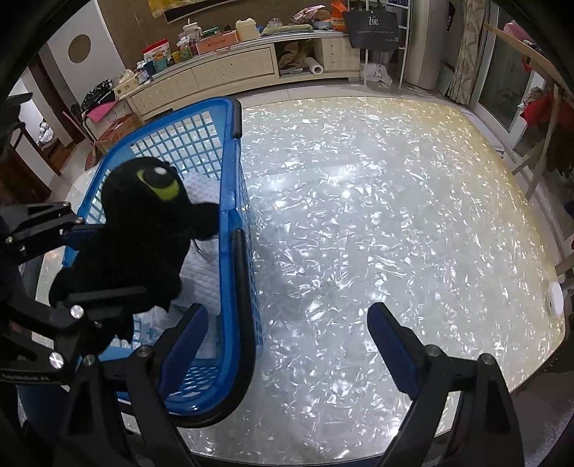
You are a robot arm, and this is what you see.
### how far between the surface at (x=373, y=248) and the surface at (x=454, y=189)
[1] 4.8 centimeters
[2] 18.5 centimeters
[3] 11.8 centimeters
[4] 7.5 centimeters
[2]

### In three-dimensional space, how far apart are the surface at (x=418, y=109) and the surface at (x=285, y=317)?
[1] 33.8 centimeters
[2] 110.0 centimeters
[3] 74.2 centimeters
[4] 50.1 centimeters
[4]

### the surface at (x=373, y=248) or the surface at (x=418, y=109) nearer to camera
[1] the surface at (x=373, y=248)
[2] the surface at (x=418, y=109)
[1]

